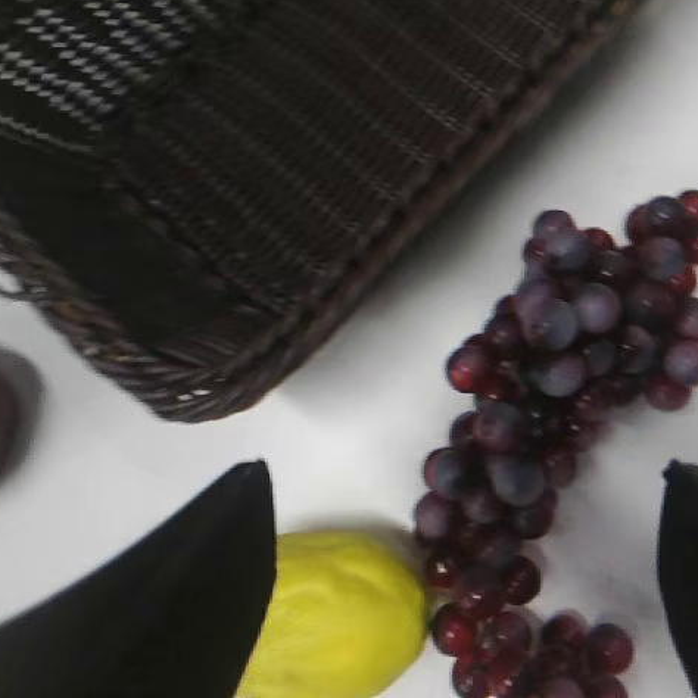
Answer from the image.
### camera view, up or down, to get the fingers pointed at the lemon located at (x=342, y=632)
Down.

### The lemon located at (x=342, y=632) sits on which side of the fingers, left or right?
Left.

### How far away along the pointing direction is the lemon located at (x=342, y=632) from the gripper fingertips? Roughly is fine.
82 millimetres.

